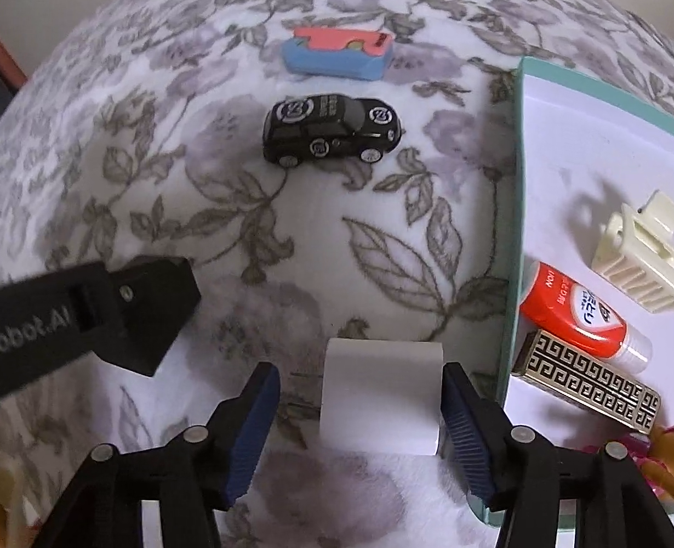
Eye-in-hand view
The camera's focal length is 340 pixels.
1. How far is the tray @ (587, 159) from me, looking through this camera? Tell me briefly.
From the lens, the tray @ (587, 159) is about 149 mm away.
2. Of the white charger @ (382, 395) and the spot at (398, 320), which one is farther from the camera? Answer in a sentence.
Between the spot at (398, 320) and the white charger @ (382, 395), the one lying at greater depth is the spot at (398, 320).
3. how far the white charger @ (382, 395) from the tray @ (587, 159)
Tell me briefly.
The white charger @ (382, 395) and the tray @ (587, 159) are 174 mm apart.
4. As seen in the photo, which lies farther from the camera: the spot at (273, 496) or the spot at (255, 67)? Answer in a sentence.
Measured from the camera, the farther of the spot at (273, 496) and the spot at (255, 67) is the spot at (255, 67).
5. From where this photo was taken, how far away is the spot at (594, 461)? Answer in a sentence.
In this image, the depth of the spot at (594, 461) is roughly 57 mm.
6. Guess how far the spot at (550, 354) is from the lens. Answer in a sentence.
From the viewpoint of this photo, the spot at (550, 354) is 111 mm away.
